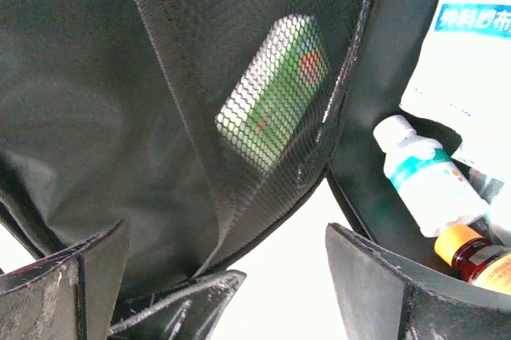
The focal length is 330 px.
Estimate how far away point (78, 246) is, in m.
0.111
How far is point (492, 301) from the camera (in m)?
0.064
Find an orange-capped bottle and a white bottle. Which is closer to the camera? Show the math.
Orange-capped bottle: pixel (489, 264), depth ≈ 19.7 cm
White bottle: pixel (428, 181), depth ≈ 23.4 cm
Compare the depths: 19.7 < 23.4
Closer: orange-capped bottle
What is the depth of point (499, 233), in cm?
22.0
